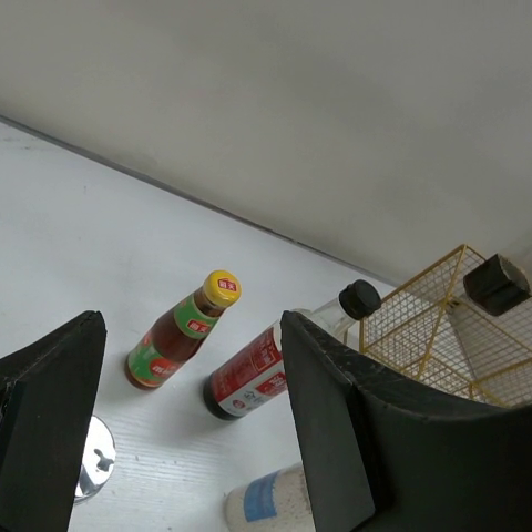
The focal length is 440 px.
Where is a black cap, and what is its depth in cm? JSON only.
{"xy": [359, 299], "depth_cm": 36.5}
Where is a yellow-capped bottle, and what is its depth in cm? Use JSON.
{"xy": [177, 335], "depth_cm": 41.4}
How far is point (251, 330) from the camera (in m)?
0.627
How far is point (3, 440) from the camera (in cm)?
7.5
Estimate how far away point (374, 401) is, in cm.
7.2
